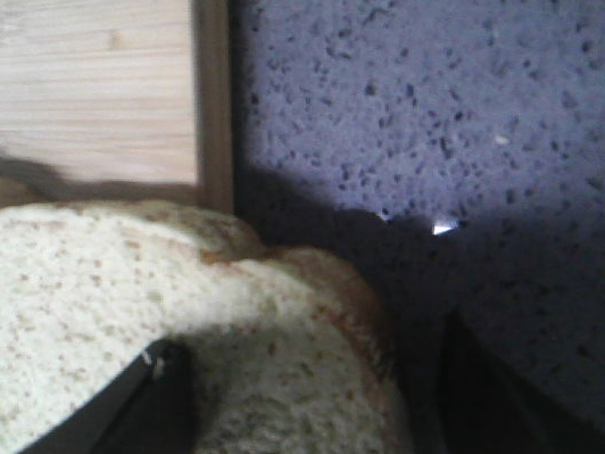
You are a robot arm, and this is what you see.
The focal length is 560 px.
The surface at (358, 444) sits 10.6 cm from the camera.
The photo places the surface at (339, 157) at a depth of 13.4 cm.
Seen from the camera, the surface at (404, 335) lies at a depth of 13.5 cm.
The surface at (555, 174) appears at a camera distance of 11.7 cm.
